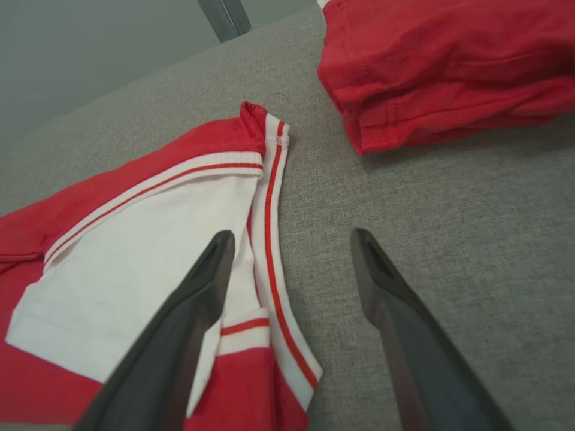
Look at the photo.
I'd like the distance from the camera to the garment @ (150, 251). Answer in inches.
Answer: Roughly 7.2 inches.
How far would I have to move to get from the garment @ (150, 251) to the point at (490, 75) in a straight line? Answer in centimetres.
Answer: Roughly 19.6 centimetres.
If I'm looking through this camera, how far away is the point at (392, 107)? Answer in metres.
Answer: Roughly 0.134 metres.
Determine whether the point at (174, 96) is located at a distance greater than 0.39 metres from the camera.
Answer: No.
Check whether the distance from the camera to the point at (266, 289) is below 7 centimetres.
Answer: No.
